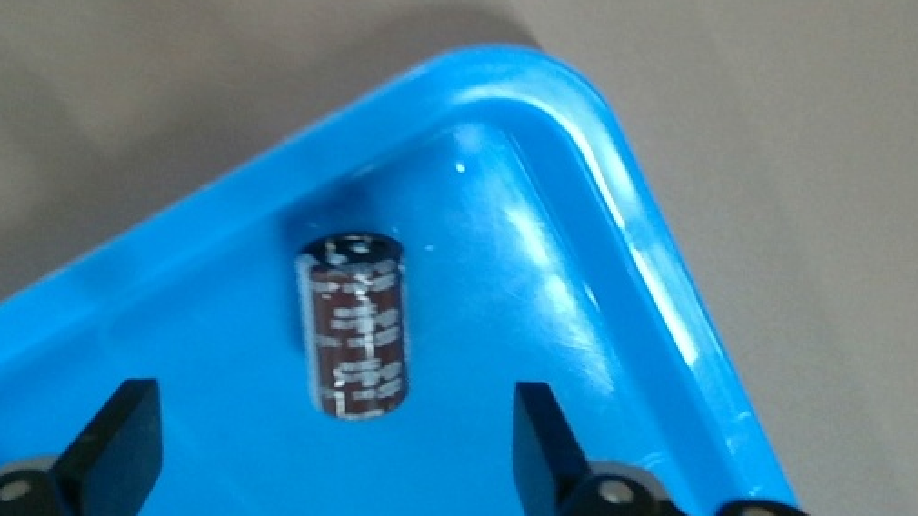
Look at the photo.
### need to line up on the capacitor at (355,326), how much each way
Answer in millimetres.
right 4, then up 16

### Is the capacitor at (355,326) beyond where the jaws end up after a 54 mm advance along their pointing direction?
No.

